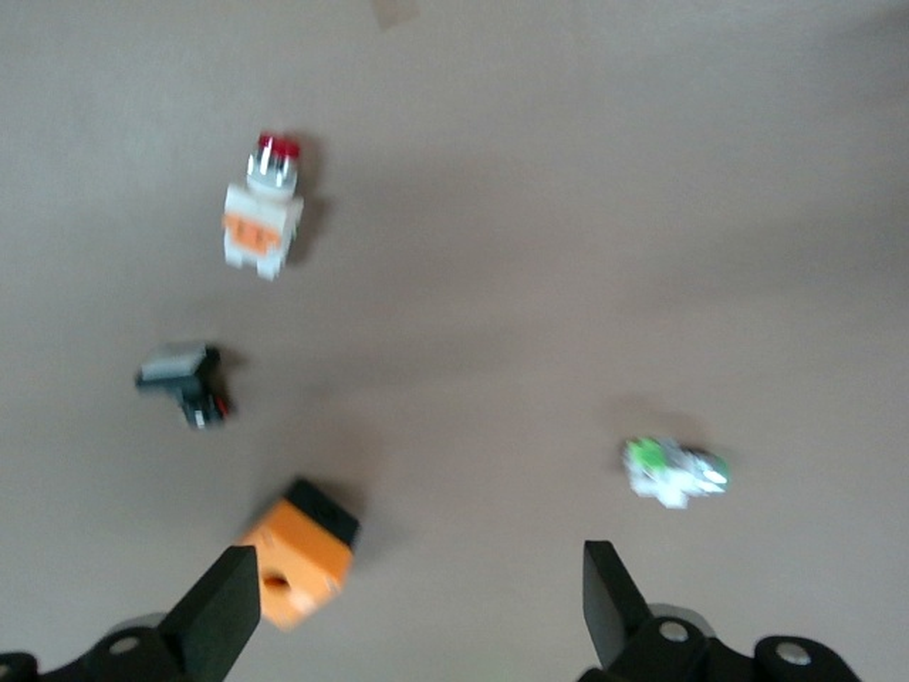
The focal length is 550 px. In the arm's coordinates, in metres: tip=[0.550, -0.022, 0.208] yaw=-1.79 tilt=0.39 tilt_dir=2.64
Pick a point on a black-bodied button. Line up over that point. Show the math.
Black-bodied button: pixel (183, 384)
Going straight down, the gripper lands at: (480, 290)
Error right in the image ≈ -0.203 m
Error up in the image ≈ -0.061 m
Image right, in the arm's axes = (cos(yaw), sin(yaw)) = (cos(-1.79), sin(-1.79)) = (-0.217, -0.976)
Image up, in the arm's axes = (-sin(yaw), cos(yaw)) = (0.976, -0.217)
Move = error right · image right + error up · image up = -0.203 · (-0.217, -0.976) + (-0.061) · (0.976, -0.217) = (-0.015, 0.211) m
Goal = tip + move = (0.550, -0.022) + (-0.015, 0.211) = (0.535, 0.189) m
Length of the move = √((-0.015)² + 0.211²) = 0.212 m
Lined up already (within 0.02 m)? 0.212 ≥ 0.02, so no
